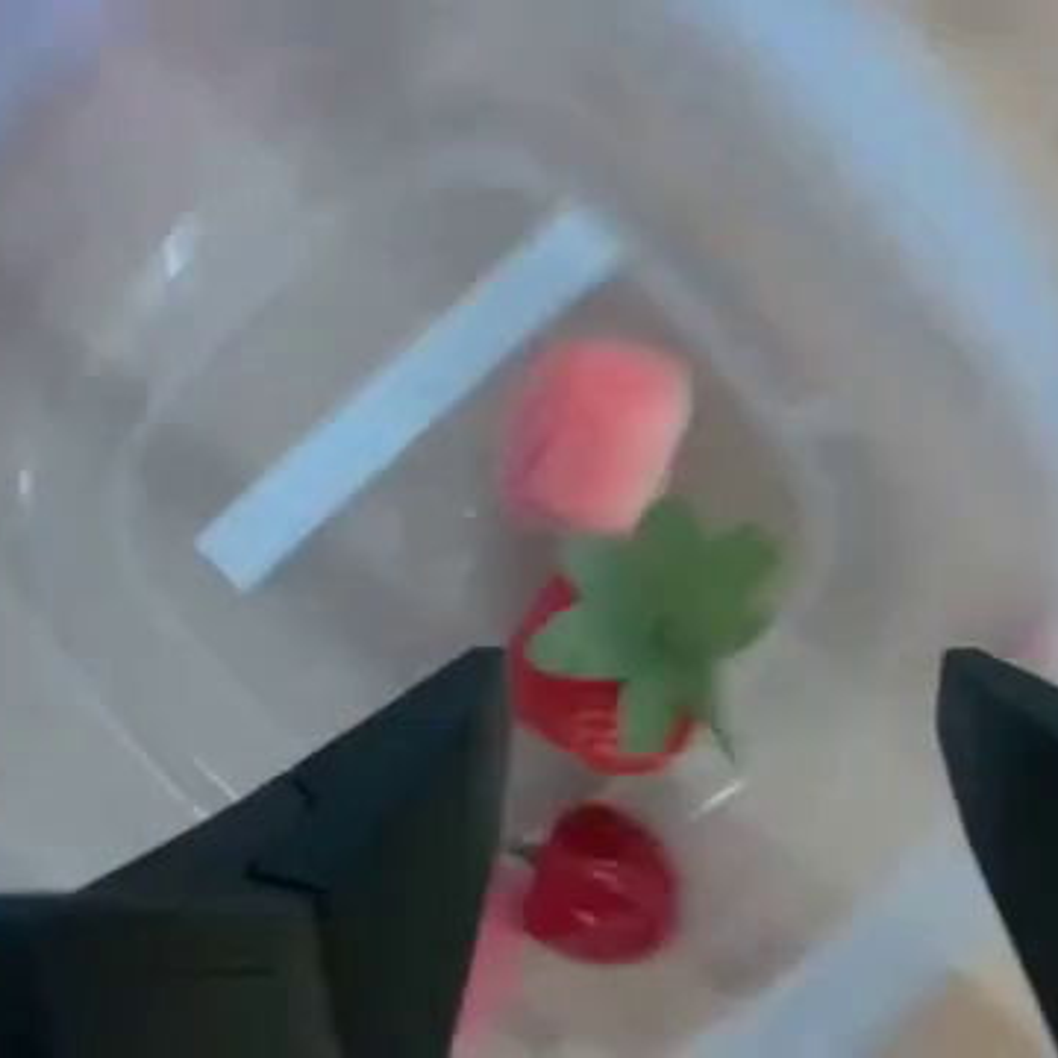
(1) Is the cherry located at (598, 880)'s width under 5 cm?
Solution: yes
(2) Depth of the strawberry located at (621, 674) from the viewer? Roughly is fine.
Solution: around 15 cm
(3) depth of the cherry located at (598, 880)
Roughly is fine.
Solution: around 16 cm
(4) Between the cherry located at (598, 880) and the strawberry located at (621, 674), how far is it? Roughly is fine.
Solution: around 4 cm
